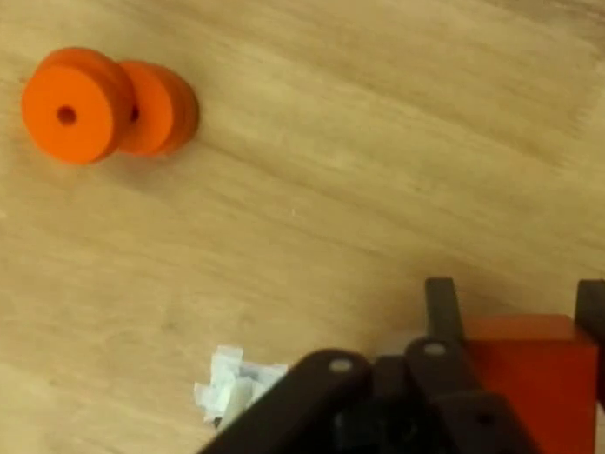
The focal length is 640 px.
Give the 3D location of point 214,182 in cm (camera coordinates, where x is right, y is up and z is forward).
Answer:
(-3.8, 1.9, 28.9)

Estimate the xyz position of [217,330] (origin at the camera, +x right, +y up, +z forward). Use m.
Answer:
(-0.039, -0.049, 0.310)

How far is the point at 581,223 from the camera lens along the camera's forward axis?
0.841 feet

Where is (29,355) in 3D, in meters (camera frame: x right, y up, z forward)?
(-0.132, -0.064, 0.337)

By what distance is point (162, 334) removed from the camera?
1.042 ft

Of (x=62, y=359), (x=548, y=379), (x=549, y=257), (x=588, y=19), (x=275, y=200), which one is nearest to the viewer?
(x=548, y=379)

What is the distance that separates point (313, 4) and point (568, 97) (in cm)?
10.8

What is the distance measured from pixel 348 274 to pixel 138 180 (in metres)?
0.101

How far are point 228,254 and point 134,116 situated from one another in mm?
72

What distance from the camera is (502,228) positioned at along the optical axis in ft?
0.870

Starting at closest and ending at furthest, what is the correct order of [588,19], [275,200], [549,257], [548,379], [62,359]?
[548,379], [588,19], [549,257], [275,200], [62,359]

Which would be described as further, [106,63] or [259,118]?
[259,118]

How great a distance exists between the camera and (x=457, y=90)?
0.253 meters

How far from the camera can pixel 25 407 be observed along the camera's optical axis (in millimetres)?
348

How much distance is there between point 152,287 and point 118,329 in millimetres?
29

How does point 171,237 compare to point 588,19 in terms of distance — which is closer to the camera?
point 588,19

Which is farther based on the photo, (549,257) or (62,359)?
(62,359)

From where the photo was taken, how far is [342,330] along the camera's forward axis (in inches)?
11.65

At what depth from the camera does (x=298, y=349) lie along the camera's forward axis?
11.97 inches

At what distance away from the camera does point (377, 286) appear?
0.938ft

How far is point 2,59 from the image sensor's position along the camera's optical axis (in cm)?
29.4

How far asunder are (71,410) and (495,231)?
23.1 cm
